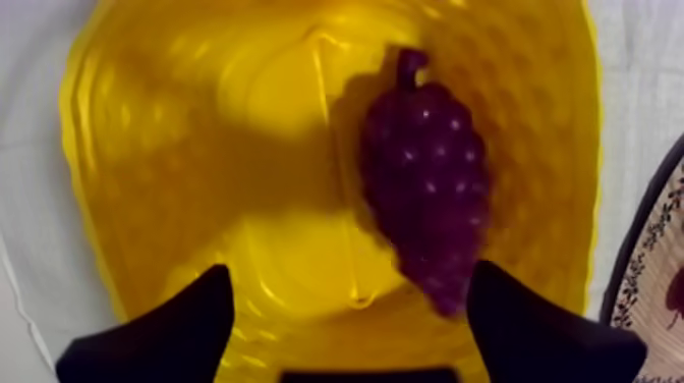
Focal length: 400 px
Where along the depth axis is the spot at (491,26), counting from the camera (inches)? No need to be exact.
6
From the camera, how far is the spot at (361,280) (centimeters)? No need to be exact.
25
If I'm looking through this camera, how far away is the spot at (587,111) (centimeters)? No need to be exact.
11
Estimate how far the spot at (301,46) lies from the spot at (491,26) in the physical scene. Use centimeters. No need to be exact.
11
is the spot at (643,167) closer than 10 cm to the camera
Nope.
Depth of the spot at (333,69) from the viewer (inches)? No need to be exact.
8
